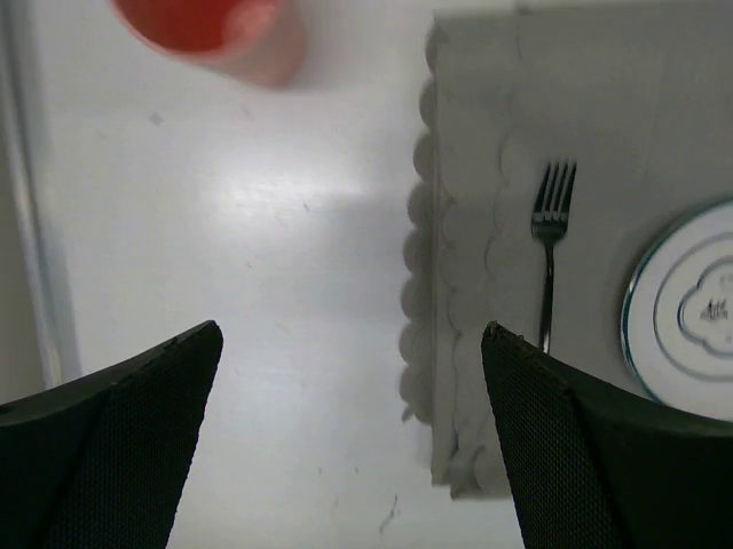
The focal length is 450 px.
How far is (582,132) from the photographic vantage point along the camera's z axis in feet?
1.033

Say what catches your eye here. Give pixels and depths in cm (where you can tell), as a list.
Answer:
- cup (207, 28)
- fork (550, 229): 33.4 cm

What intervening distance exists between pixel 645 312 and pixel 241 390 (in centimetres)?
32.9

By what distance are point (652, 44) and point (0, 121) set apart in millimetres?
482

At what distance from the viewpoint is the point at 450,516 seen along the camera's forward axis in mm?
399

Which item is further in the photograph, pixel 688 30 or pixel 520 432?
pixel 688 30

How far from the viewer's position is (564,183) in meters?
0.324

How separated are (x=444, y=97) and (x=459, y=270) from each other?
0.122 meters

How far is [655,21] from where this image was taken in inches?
11.81

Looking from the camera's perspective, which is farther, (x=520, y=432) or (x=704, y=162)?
(x=704, y=162)

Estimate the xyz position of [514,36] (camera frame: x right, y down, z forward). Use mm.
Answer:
(99, -162, 298)

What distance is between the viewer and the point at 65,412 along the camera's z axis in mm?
76

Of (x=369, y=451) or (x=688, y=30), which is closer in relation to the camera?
(x=688, y=30)

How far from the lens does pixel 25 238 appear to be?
370 millimetres

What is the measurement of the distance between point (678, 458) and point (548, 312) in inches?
12.11

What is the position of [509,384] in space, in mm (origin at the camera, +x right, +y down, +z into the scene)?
(39, 29, 122)

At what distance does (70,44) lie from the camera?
0.328 meters

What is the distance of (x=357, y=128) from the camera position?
1.095 feet
